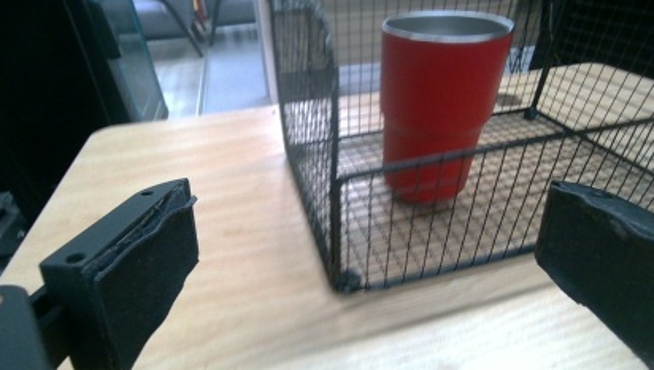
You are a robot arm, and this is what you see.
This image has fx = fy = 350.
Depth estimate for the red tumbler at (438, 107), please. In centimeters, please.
22.0 centimeters

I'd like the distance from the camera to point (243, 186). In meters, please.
0.337 meters

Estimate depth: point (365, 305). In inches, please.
8.8 inches

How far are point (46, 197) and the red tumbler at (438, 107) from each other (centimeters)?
138.7 centimeters

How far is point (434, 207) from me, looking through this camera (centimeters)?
29.6 centimeters

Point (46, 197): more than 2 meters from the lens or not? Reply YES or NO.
NO

